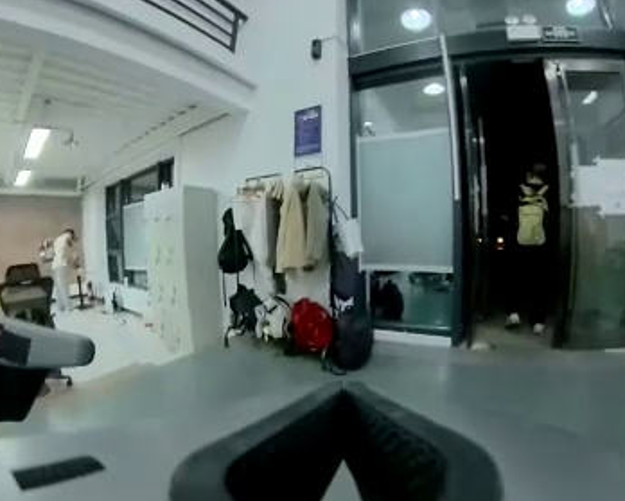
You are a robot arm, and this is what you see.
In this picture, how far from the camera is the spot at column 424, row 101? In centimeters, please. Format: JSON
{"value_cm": 218.3}
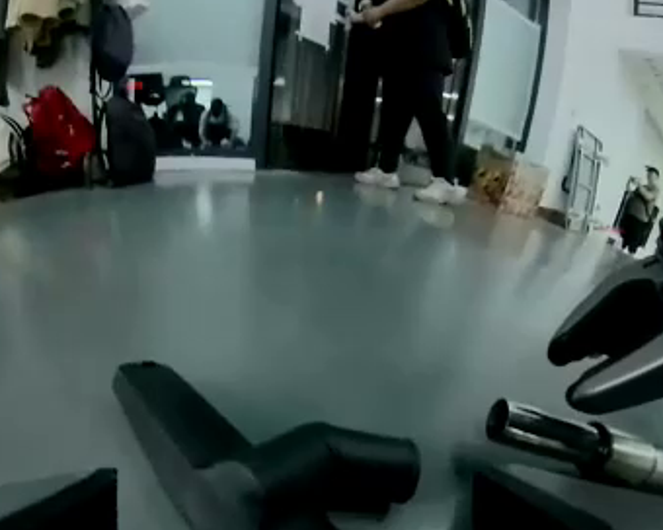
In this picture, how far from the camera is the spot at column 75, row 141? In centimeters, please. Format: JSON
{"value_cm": 103.8}
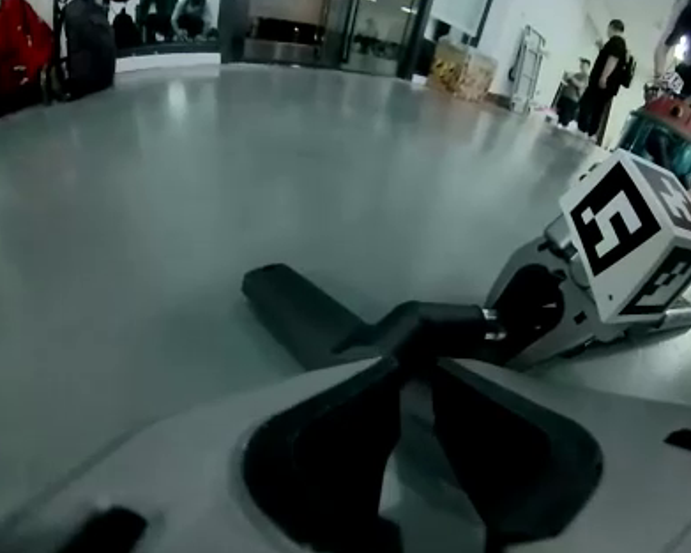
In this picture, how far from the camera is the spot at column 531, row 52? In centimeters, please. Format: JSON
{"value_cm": 207.2}
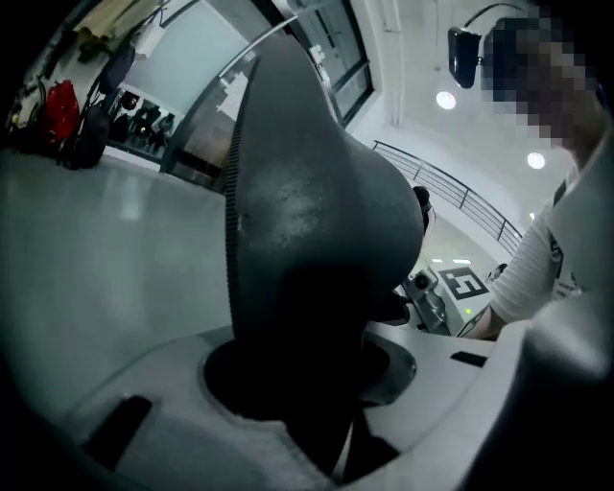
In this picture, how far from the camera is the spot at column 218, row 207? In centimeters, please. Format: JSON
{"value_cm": 138.8}
